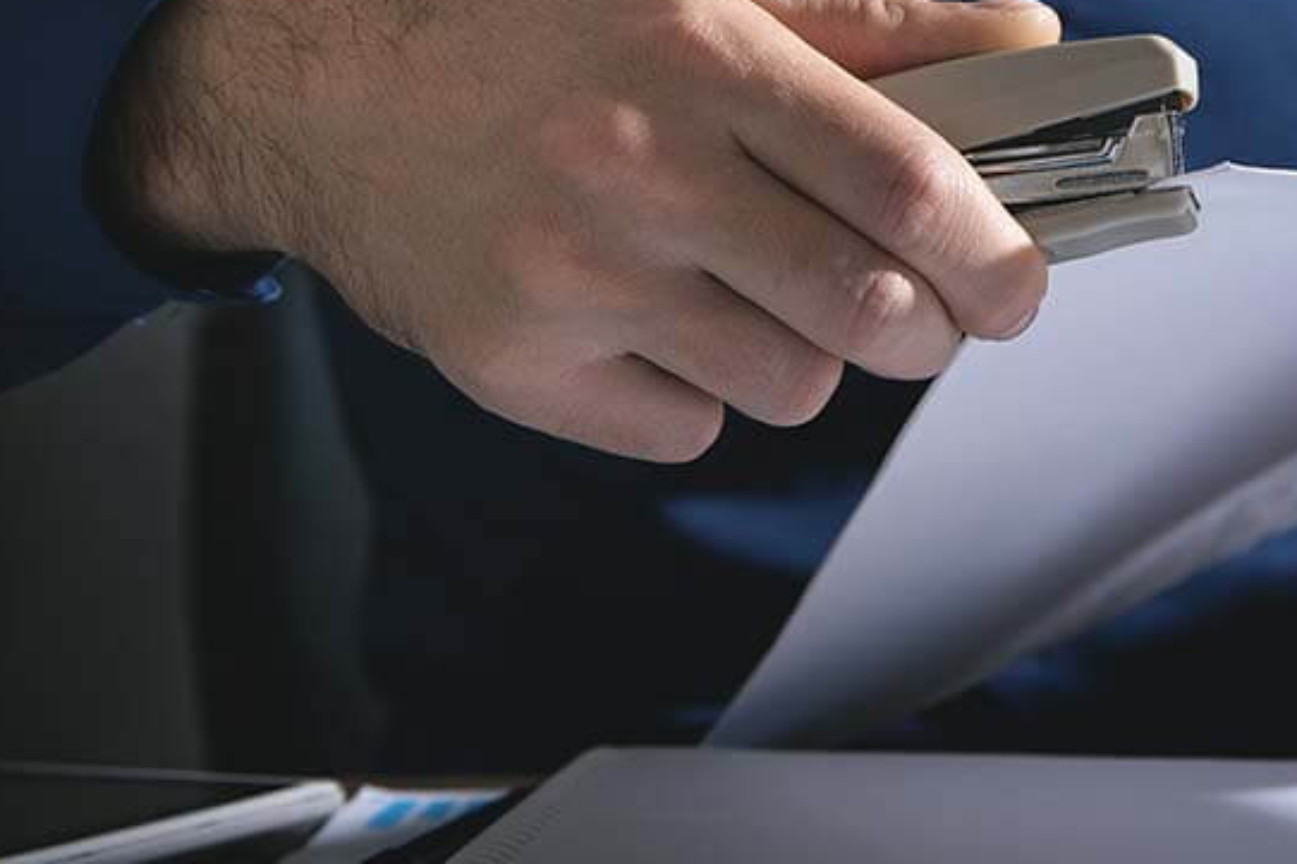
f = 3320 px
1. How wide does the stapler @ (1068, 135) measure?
Edge to edge, the stapler @ (1068, 135) spans 4.0 centimeters.
